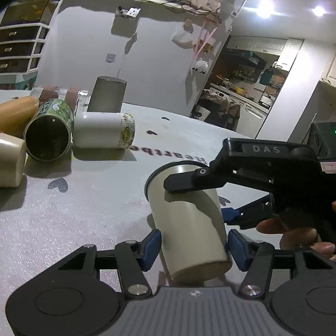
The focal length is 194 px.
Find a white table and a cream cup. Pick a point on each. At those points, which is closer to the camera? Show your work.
White table: at (66, 214), depth ≈ 17.9 cm
Cream cup: at (192, 220), depth ≈ 14.7 cm
Depths: 14.7 < 17.9
Answer: cream cup
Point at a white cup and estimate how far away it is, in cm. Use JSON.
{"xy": [102, 130], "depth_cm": 27.8}
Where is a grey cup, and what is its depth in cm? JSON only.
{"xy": [108, 94], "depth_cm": 30.5}
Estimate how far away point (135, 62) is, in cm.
100.1
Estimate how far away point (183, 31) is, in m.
0.946
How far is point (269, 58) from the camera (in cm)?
227.3
